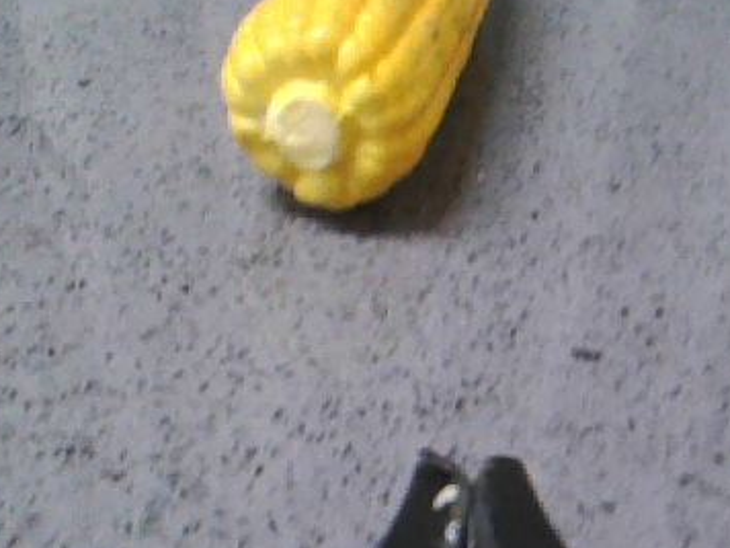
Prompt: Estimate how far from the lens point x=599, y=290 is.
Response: Estimated at 22.0cm.

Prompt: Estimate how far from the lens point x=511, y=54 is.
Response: Estimated at 31.4cm.

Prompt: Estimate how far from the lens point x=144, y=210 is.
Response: Estimated at 24.2cm.

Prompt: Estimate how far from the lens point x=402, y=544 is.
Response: Estimated at 9.2cm.

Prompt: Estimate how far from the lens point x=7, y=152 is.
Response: Estimated at 26.1cm.

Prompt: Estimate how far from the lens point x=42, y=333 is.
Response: Estimated at 20.8cm.

